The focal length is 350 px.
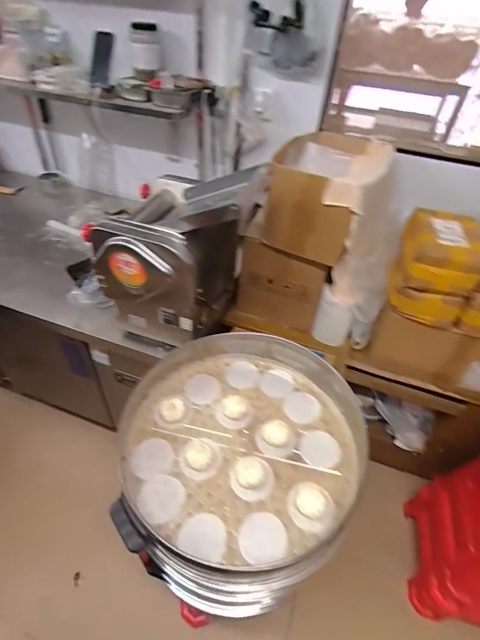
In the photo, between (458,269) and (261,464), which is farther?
(458,269)

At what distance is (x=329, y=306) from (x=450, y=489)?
74.8cm

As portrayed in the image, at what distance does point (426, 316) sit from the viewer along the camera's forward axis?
1004mm

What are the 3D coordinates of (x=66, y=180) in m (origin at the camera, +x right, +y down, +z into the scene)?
(-0.832, -0.669, 1.687)

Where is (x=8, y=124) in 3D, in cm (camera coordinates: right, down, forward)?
(-103.4, -87.5, 156.7)

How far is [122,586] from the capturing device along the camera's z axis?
1.23 meters

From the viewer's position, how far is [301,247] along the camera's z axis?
1045 mm

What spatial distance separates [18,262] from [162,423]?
942mm

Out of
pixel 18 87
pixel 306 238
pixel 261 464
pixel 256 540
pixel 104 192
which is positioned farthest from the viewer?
pixel 104 192

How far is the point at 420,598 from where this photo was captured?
1.18 meters

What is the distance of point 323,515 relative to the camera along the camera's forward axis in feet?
2.15

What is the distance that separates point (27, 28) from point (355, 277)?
1458 mm

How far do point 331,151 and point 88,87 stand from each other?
913 mm

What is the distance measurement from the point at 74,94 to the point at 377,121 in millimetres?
1503

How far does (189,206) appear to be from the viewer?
38.76 inches

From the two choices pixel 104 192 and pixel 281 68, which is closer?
pixel 281 68

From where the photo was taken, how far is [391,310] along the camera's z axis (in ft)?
3.49

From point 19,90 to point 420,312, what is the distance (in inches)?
63.58

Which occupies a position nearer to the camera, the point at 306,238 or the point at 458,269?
the point at 458,269

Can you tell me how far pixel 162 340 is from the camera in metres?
0.99

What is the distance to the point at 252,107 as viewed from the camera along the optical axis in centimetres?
112.2

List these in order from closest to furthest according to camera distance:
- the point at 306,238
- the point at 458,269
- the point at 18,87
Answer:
1. the point at 458,269
2. the point at 306,238
3. the point at 18,87

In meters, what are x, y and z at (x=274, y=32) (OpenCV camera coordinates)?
(0.098, -0.807, 0.986)
